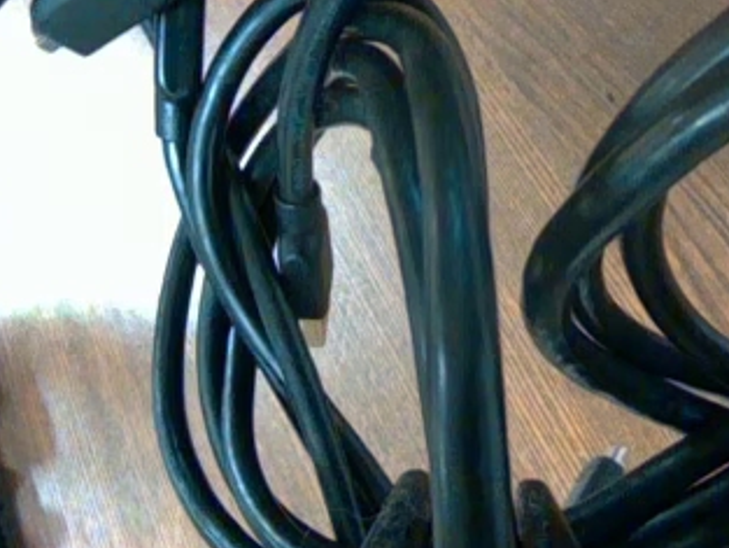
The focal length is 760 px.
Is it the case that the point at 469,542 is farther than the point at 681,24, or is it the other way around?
the point at 681,24

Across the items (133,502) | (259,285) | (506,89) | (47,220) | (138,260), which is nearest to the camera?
(259,285)

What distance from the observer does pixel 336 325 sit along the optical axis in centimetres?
34.3

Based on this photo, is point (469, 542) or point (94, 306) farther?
point (94, 306)

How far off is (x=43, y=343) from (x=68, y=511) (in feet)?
0.285

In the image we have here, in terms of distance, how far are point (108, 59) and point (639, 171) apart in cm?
42.0

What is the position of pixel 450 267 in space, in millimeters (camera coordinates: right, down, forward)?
(10, -1, 84)

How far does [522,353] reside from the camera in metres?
0.301

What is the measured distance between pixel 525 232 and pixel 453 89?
0.226 meters

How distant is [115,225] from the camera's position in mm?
416

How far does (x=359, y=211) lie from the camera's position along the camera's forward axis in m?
0.351

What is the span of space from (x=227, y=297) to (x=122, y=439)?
25.0 cm

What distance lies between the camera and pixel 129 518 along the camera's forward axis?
1.206 ft

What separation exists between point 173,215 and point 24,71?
159 millimetres

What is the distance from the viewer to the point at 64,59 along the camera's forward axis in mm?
467

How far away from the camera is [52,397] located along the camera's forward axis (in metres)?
0.406

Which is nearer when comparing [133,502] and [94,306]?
[133,502]

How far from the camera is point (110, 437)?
38.4 centimetres

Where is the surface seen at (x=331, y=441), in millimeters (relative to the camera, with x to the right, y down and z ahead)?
(-6, 32, 150)

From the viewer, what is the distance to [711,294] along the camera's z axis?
0.272m

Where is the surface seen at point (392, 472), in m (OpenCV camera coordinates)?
(0.013, 0.081, 0.314)

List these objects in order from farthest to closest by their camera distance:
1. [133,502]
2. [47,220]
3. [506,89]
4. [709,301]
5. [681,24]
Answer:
[47,220] > [133,502] > [506,89] > [681,24] > [709,301]

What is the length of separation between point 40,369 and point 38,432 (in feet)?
0.103
